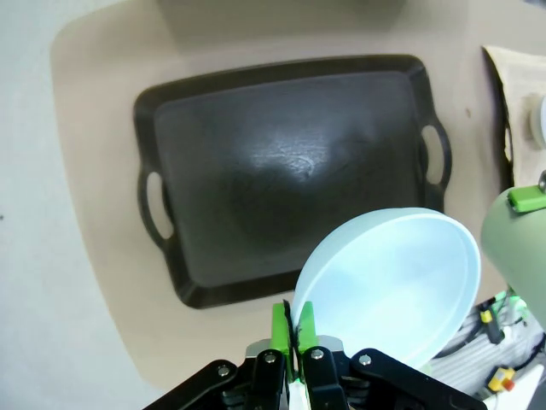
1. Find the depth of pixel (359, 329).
0.174 m
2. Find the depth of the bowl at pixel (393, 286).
0.169 m
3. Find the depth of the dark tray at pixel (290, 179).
0.404 m
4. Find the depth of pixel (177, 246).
0.390 m
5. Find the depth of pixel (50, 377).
0.388 m
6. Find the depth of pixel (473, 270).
0.155 m
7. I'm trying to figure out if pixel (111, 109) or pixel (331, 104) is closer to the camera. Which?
pixel (111, 109)
